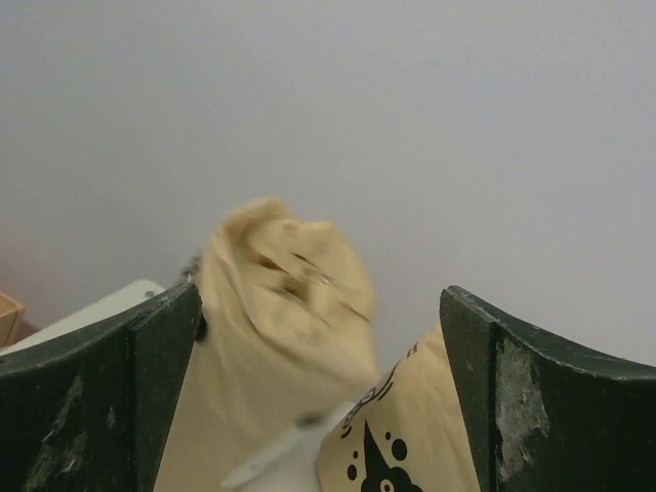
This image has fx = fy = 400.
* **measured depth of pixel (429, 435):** 199mm
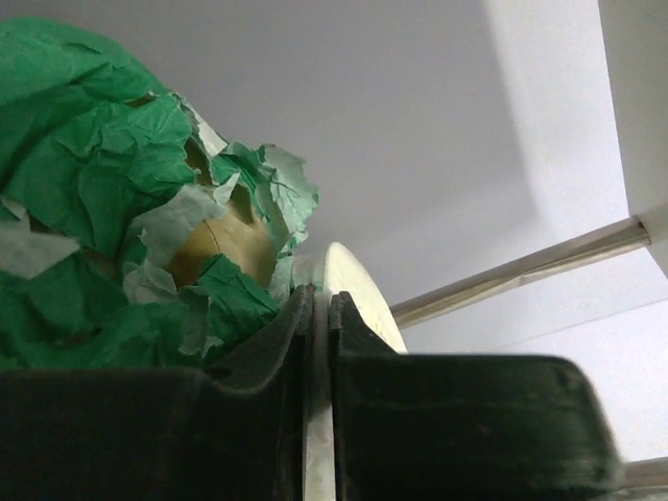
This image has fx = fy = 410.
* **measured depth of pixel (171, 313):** 96mm
